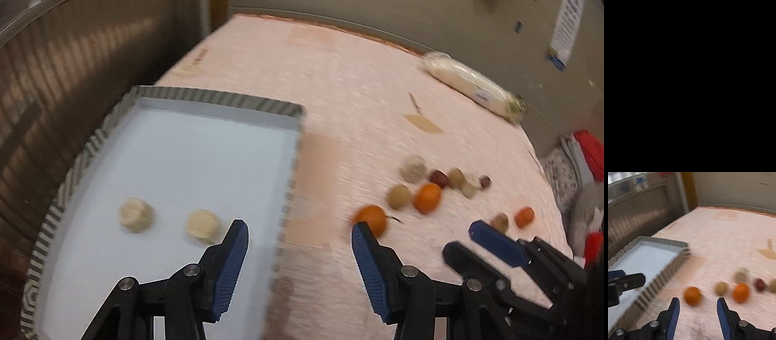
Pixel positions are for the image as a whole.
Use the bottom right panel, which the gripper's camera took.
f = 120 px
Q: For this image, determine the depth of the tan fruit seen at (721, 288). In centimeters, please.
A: 18.7 cm
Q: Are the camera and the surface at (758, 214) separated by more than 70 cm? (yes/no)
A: no
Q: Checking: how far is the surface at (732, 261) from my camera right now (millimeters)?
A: 260 mm
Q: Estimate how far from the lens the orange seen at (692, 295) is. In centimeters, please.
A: 17.7 cm
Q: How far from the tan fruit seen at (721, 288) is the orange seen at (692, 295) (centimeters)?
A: 5.0 cm
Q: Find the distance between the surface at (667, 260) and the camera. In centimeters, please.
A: 30.7 cm
